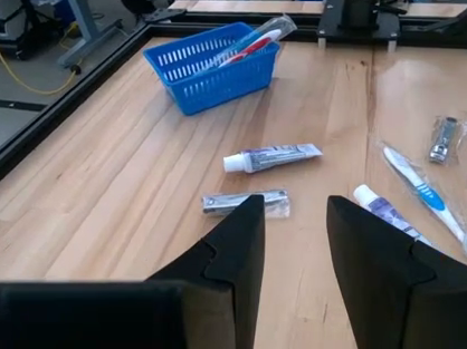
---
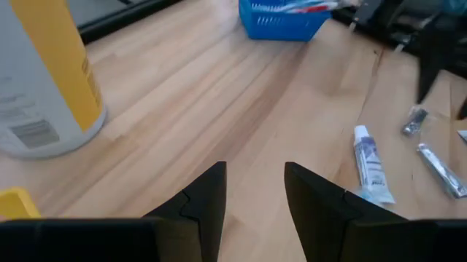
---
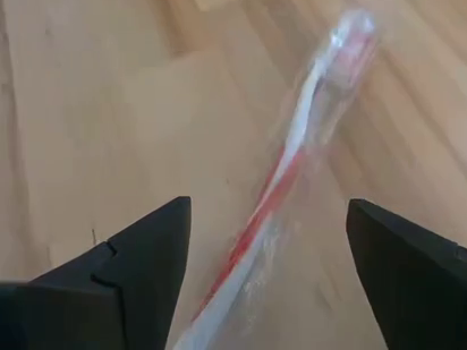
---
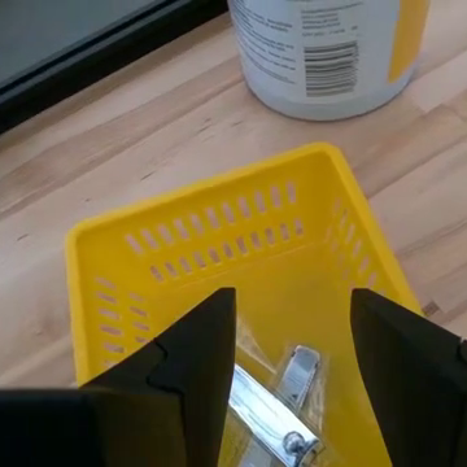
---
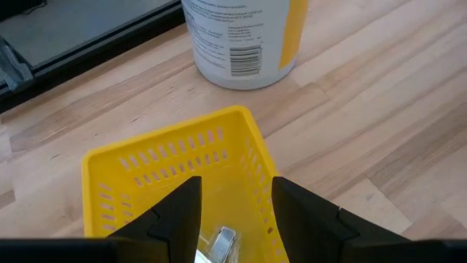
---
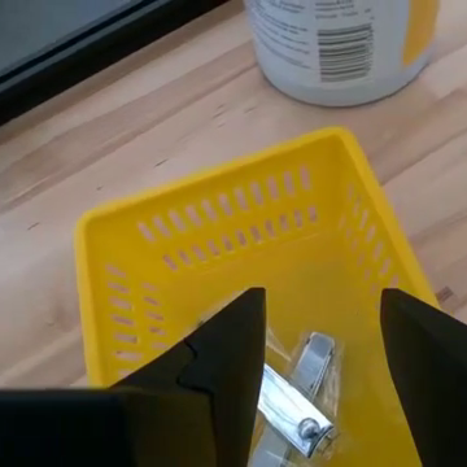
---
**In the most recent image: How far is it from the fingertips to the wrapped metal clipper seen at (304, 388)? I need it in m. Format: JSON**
{"answer_m": 0.075}

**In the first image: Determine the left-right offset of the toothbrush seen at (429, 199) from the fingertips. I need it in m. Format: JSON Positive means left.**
{"left_m": -0.139}

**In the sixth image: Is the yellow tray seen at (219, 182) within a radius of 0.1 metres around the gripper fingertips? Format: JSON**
{"answer": true}

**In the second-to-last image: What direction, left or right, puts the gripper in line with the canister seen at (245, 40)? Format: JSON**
{"answer": "right"}

